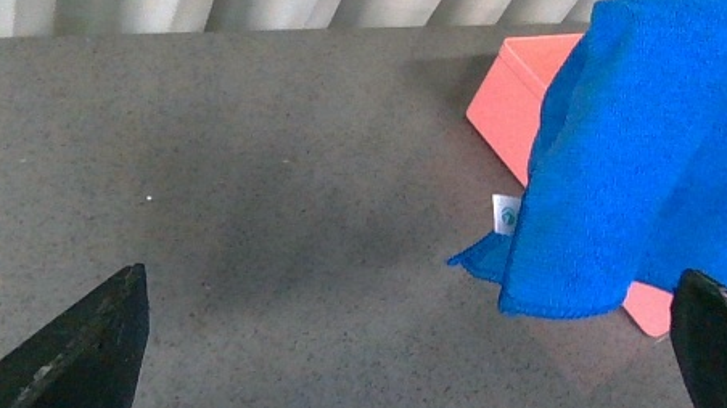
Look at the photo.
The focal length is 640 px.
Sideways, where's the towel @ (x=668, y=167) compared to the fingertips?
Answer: 157 millimeters right
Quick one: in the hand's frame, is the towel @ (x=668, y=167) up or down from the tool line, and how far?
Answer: 98 millimeters down
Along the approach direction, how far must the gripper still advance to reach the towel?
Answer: ~203 millimeters
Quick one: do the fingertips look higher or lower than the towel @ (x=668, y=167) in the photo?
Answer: lower
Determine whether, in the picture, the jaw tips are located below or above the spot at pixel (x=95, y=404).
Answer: above
